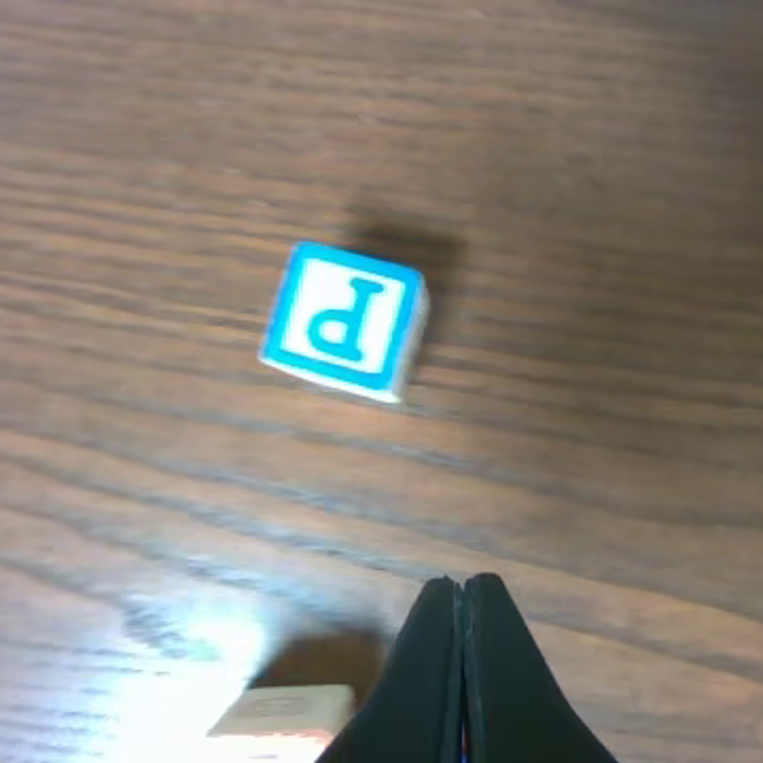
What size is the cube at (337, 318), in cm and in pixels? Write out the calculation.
Real size ≈ 3.3 cm
Edges: (275, 301), (416, 340)
Apparent size = √((416 - 275)² + (340 - 301)²) = 146 px
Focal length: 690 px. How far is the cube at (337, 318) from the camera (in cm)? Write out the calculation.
Distance from the camera = focal length · real size / apparent size = 690 · 3.3 / 146 = 15.6 cm
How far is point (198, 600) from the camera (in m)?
0.18
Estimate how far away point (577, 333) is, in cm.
18.5
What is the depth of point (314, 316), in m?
0.16
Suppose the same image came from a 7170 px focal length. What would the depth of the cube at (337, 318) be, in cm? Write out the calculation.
Distance from the camera = focal length · real size / apparent size = 7170 · 3.3 / 146 = 162.1 cm
